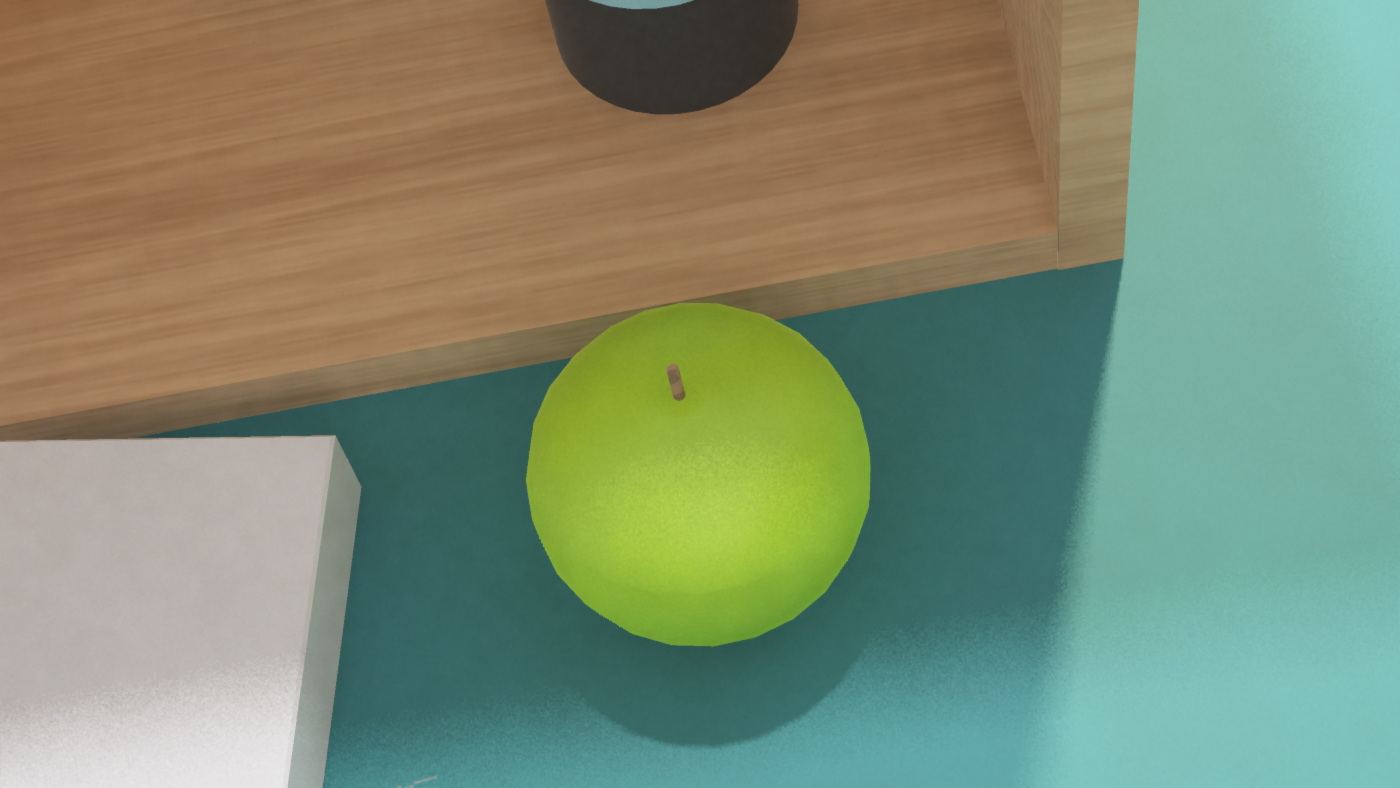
Q1. Find the depth of the spot at pixel (177, 756). (in inches)
A1. 20 inches

Q2. Estimate how far from the lens the spot at pixel (43, 302) is. (in inches)
A2. 23 inches

Q3. Is the gap between the camera and the spot at pixel (379, 54) smaller than 40 inches? (yes/no)
A3. yes

Q4. What's the depth of the spot at pixel (514, 517) in this frame? (in inches)
A4. 22 inches

Q5. Distance of the spot at pixel (1372, 481) from the lens? (in inches)
A5. 21 inches

Q6. For this image, determine the depth of the spot at pixel (25, 116). (in inches)
A6. 24 inches

Q7. How far back from the lens is the spot at pixel (1270, 50)? (in inches)
A7. 23 inches

